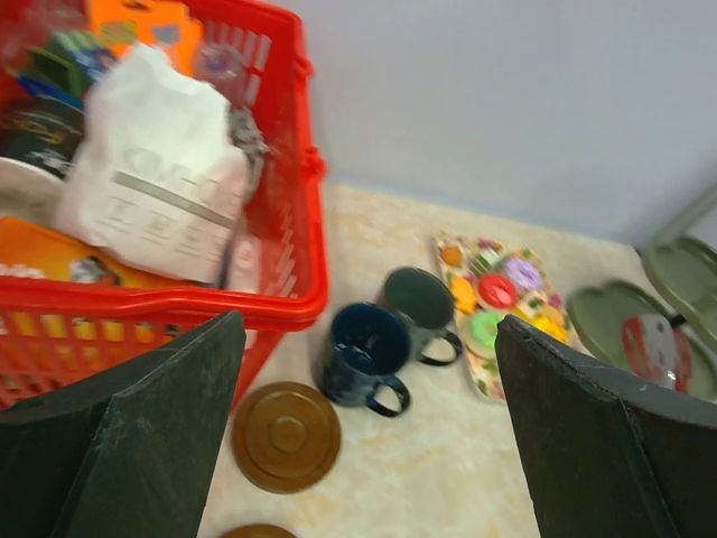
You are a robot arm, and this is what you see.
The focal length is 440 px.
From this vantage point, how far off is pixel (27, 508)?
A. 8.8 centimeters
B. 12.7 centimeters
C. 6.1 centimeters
C
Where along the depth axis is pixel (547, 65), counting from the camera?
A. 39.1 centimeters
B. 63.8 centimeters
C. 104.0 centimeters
B
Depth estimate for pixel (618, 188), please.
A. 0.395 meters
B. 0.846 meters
B
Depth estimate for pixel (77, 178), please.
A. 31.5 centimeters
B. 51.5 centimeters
A
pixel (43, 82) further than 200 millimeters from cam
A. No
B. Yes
B
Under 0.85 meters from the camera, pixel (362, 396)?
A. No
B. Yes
B
